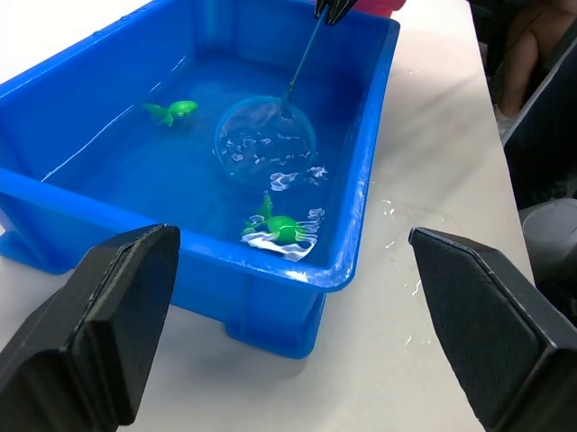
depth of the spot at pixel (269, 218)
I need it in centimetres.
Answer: 21.3 cm.
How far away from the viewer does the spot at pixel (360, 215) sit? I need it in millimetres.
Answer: 148 mm.
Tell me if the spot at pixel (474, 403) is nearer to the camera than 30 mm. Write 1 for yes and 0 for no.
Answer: 0
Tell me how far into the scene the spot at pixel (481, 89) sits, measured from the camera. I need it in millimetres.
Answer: 418 mm.
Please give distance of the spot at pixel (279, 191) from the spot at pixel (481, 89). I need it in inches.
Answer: 13.0 in.
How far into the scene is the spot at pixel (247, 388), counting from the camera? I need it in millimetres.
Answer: 168 mm.
